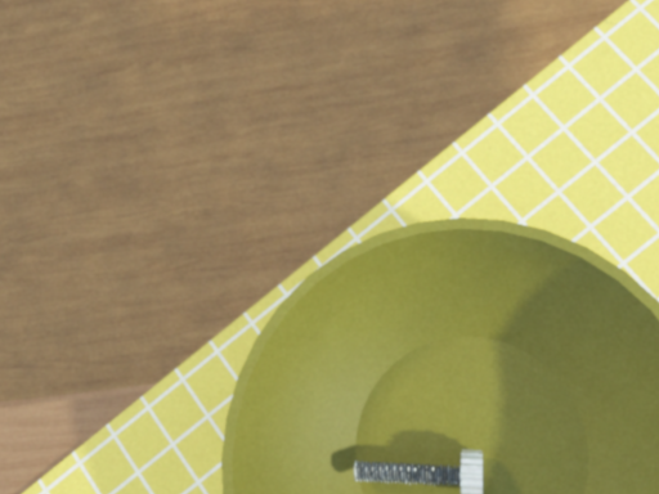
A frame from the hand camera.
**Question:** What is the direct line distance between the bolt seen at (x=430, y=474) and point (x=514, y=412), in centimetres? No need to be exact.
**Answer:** 3 centimetres

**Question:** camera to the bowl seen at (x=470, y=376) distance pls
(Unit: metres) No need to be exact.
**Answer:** 0.23 metres

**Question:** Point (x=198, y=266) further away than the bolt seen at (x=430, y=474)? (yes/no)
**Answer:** Yes

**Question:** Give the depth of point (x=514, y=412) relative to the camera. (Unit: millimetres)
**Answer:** 228 millimetres

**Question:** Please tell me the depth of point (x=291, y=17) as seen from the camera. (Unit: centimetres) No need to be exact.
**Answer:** 107 centimetres

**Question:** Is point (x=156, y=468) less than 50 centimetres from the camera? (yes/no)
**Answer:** Yes

